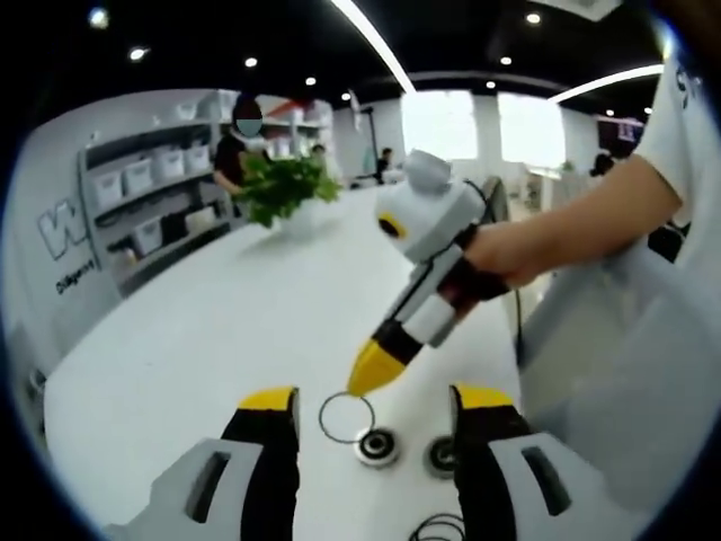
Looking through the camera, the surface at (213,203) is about 230.6 cm away.
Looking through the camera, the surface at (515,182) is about 402.6 cm away.
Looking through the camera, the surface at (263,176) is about 68.2 cm away.
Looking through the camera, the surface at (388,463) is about 16.2 cm away.
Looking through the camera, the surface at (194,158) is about 155.4 cm away.
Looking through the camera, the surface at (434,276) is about 16.6 cm away.
